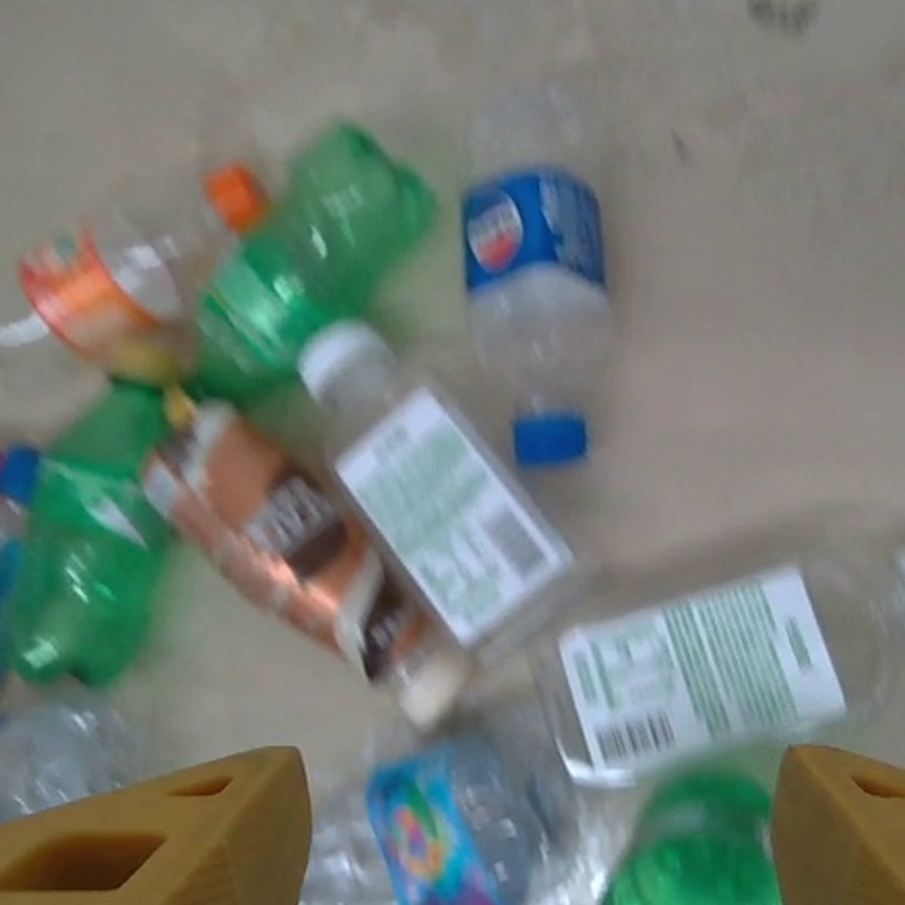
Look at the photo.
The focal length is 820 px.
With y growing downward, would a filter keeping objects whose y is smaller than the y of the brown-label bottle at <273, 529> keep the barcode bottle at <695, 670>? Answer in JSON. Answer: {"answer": "no"}
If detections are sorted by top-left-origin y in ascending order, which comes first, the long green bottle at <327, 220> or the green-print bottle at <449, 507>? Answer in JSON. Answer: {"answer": "the long green bottle"}
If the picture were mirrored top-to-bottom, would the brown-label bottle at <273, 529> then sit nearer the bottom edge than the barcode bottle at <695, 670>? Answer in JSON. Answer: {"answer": "yes"}
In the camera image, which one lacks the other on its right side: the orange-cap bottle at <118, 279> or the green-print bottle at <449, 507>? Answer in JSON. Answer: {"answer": "the green-print bottle"}
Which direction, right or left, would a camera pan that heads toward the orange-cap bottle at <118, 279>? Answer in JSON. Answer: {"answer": "left"}
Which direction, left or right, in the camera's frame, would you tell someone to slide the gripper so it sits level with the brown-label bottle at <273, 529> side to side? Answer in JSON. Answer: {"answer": "left"}
